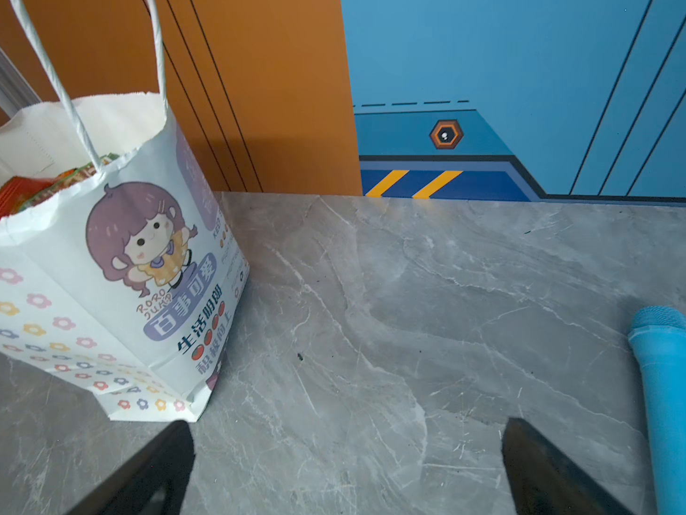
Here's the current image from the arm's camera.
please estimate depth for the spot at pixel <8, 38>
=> 0.516 meters or so.
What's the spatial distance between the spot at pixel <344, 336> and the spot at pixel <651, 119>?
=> Roughly 0.455 meters in a straight line.
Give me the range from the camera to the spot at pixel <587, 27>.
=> 0.338 meters or so.
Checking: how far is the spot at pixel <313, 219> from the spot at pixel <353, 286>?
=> Best guess: 0.159 meters.
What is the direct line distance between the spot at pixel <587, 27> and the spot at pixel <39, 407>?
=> Straight line: 0.767 meters.
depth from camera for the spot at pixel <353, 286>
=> 0.444 meters.
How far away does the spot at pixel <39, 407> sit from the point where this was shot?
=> Estimated at 0.399 meters.
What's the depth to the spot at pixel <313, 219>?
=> That's 0.548 meters.
